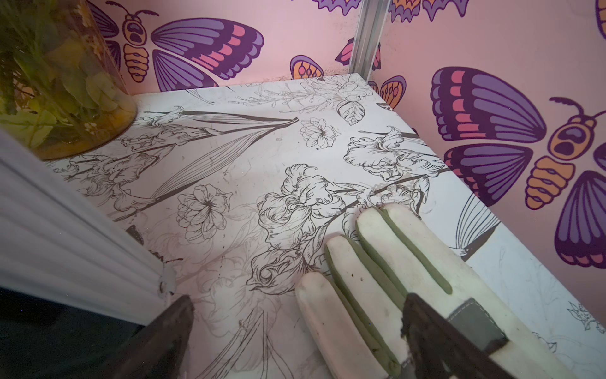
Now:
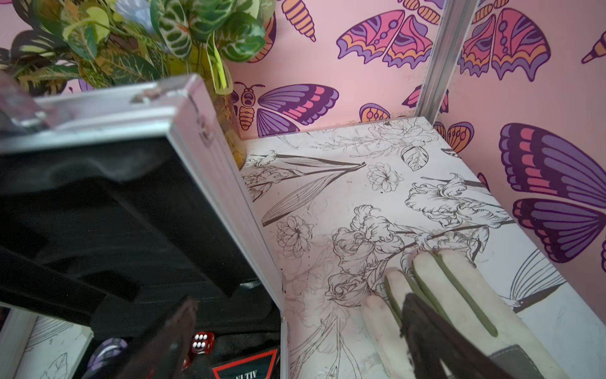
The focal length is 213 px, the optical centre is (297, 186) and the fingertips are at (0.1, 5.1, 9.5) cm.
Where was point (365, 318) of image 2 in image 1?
[300, 305]
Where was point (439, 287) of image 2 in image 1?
[388, 248]
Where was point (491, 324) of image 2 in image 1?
[445, 281]
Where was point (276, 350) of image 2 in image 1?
out of view
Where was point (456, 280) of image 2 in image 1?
[405, 237]
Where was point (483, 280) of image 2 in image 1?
[430, 232]
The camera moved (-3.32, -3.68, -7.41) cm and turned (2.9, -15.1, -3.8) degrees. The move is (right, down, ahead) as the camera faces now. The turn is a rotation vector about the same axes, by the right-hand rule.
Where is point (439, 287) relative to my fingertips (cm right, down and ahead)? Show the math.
Same point in image 1: (388, 248)
Lens distortion: small
Corrected for the turn = (388, 248) rotated by (-2.9, 15.1, 3.8) degrees = (462, 281)
Shift in x = 462 - 439 = 23 px
Pixels from centre = 462 - 297 = 165 px
Depth = (focal length * move right - pixels from centre * move ahead) / shift = (213 * (-3.32) - 165 * (-7.41)) / 23 = (-707.16 - (-1222.65)) / 23 = 515.49 / 23 = 22.4 cm
Right of the camera ≈ 15.0 cm
Down from the camera ≈ 9.9 cm
Offset = (right, down, depth) - fingertips = (15.0, 9.9, 22.4) - (0.1, 5.1, 9.5) = (14.9, 4.8, 12.9) cm
Would the fingertips close on that exact spot? no
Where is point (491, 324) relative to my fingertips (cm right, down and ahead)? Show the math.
Same point in image 1: (445, 281)
Lens distortion: small
Corrected for the turn = (445, 281) rotated by (-2.9, 15.1, 3.8) degrees = (547, 338)
Shift in x = 547 - 491 = 56 px
Pixels from centre = 547 - 297 = 250 px
Depth = (focal length * move right - pixels from centre * move ahead) / shift = (213 * (-3.32) - 250 * (-7.41)) / 56 = (-707.16 - (-1852.5)) / 56 = 1145.34 / 56 = 20.5 cm
Right of the camera ≈ 18.8 cm
Down from the camera ≈ 12.6 cm
Offset = (right, down, depth) - fingertips = (18.8, 12.6, 20.5) - (0.1, 5.1, 9.5) = (18.7, 7.5, 11.0) cm
Would the fingertips close on that exact spot? no
